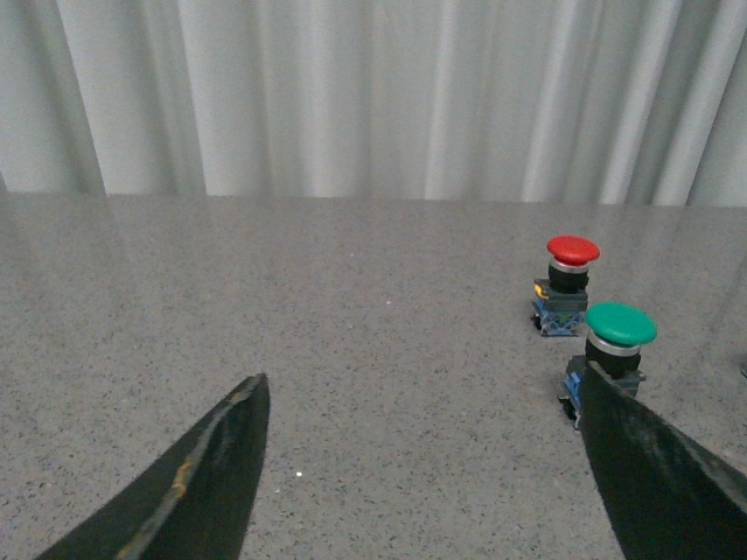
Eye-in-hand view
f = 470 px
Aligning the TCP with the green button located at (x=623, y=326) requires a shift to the right.
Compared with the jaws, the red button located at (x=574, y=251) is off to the right.
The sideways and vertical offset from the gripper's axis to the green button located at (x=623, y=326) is 13.4 centimetres right and 8.2 centimetres down.
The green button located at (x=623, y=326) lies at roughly 26.3 centimetres from the camera.
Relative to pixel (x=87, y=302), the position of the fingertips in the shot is lower.
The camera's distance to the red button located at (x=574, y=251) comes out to 34.7 centimetres.
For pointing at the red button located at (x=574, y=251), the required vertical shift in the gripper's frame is down.
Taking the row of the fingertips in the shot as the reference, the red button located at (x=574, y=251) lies above it.
